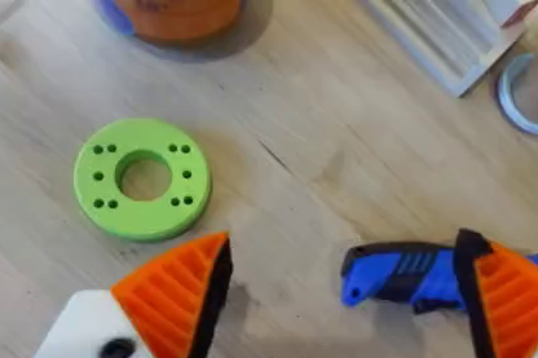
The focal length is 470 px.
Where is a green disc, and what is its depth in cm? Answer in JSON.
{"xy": [136, 140], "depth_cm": 33.1}
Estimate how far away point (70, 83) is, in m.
0.347
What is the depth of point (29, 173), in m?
0.326
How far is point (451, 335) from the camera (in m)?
0.381
